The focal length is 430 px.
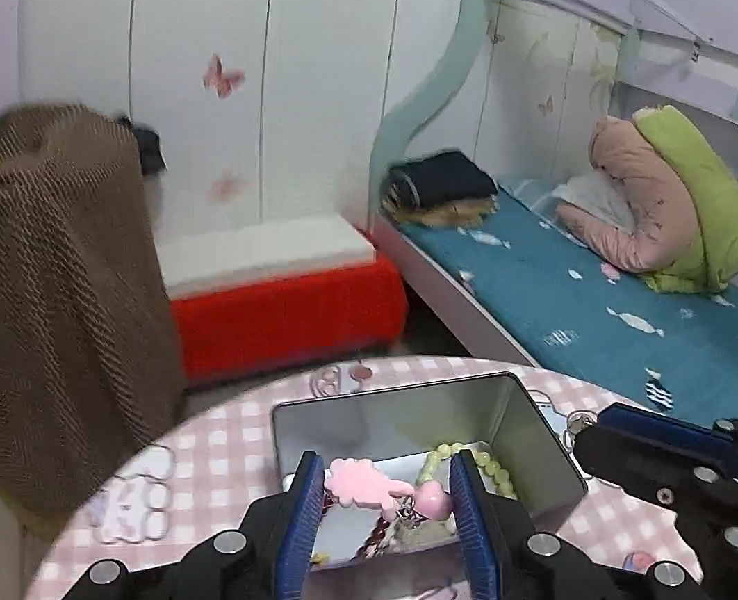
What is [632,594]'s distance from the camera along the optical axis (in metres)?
0.055

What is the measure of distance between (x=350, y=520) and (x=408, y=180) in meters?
1.173

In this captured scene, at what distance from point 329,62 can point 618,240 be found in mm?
1070

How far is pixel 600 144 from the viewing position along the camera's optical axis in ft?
4.266

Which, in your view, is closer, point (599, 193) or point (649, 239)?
point (649, 239)

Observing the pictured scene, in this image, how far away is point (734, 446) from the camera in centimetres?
9.7

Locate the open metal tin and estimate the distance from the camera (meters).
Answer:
(535, 439), 0.222 meters

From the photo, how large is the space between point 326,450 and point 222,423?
0.302ft

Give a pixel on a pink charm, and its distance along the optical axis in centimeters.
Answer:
[382, 489], 11.8 centimeters

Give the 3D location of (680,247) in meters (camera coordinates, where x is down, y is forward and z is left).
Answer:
(-0.196, 1.069, -0.950)

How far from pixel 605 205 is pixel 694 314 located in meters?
0.471

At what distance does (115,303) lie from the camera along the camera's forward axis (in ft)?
2.080

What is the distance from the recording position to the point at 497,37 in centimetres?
133.5

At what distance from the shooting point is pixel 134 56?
3.153 feet

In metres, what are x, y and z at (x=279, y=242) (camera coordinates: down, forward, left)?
(-0.177, 1.276, 0.269)

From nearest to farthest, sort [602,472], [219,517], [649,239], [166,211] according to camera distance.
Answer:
[602,472] < [219,517] < [649,239] < [166,211]

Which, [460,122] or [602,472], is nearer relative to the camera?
[602,472]

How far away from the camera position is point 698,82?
122.0 centimetres

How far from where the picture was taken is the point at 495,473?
0.830 feet
